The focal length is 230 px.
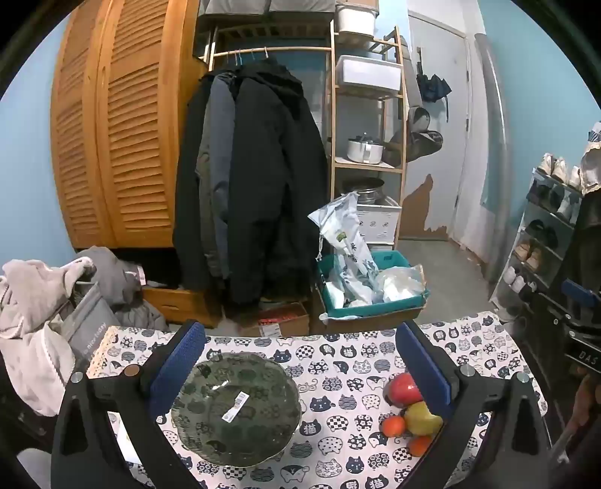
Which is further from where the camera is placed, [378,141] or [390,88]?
[378,141]

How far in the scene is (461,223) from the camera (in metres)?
1.66

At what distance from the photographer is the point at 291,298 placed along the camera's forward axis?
38.11 inches

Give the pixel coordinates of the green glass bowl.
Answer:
[236,407]

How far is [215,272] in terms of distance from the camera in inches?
27.87

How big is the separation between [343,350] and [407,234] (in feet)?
5.32

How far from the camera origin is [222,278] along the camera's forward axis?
28.58 inches

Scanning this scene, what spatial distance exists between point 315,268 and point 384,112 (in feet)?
2.72

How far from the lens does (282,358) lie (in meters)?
0.47

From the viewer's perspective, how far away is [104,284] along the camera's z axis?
1.978 ft

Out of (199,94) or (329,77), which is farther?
(329,77)

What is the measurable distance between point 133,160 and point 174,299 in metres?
0.59

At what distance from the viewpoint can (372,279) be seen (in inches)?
28.29

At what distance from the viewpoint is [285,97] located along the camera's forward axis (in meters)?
0.61

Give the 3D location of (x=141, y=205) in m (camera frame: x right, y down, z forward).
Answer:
(-0.567, -0.174, 0.675)

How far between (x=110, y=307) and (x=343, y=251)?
0.87m

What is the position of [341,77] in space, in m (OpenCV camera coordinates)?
(0.150, -0.624, 0.632)

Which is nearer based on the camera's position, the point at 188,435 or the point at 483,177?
the point at 188,435
